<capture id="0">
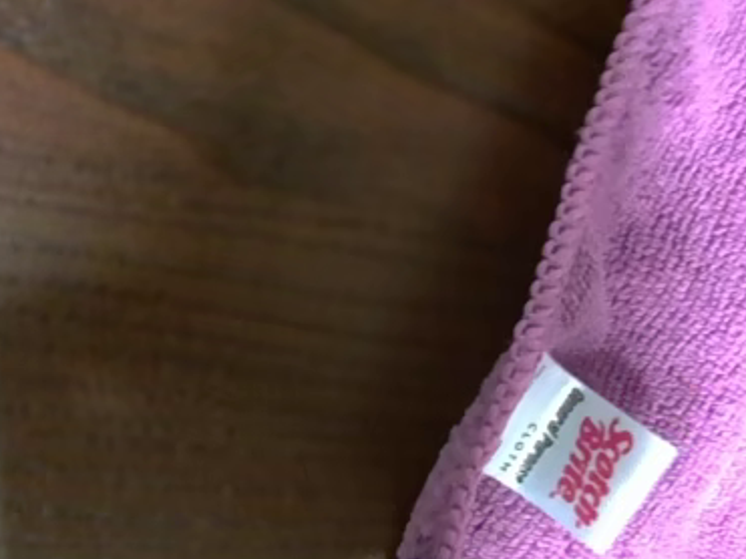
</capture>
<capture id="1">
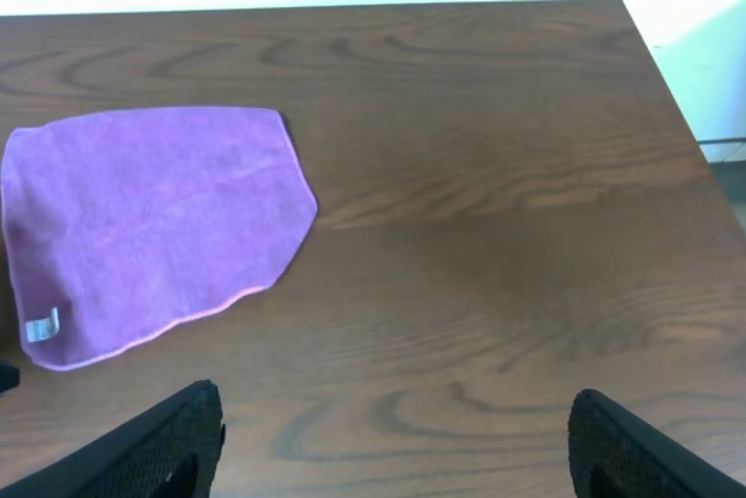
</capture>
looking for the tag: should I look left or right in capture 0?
right
